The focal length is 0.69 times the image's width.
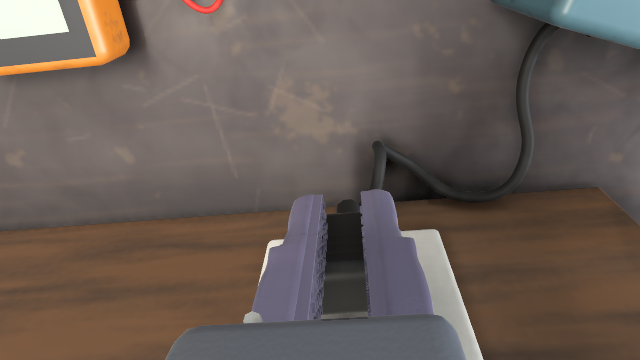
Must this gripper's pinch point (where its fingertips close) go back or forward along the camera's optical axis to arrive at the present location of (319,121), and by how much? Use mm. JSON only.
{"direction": "forward", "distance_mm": 71}

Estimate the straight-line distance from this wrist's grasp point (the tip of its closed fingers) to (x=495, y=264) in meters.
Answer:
0.081

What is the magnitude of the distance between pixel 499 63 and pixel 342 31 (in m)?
0.080

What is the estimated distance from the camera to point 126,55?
22.6cm

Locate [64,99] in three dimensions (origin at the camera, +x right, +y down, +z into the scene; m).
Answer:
(-0.136, -0.043, 0.238)

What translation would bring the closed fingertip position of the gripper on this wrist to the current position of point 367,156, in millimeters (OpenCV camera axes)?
(17, -25, 79)

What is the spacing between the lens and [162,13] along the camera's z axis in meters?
0.216

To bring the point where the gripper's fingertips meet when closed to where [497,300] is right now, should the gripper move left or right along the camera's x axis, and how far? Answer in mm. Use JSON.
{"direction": "right", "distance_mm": 63}

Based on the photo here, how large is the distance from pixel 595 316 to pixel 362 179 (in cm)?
12.8

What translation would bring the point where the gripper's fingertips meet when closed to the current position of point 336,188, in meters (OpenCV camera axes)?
(0.001, -0.007, 0.089)

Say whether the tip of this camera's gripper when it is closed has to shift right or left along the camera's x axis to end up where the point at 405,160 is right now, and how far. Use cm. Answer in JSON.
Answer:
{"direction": "right", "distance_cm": 3.7}

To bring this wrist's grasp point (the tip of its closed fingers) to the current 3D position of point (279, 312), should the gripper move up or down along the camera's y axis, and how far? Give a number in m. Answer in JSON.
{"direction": "down", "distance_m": 0.018}

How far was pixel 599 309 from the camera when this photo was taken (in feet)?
0.561

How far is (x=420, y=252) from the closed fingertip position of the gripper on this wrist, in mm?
52

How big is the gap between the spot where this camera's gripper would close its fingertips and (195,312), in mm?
82

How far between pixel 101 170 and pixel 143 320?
0.105 meters

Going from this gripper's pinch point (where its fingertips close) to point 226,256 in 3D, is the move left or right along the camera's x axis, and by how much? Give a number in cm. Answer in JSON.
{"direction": "left", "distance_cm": 5.7}

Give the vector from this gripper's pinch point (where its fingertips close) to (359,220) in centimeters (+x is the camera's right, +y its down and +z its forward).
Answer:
(0.7, 0.4, 0.9)

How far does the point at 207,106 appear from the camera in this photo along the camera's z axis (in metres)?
0.237

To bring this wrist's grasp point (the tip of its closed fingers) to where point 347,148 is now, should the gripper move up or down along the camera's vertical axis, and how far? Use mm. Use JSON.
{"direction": "up", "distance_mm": 30}
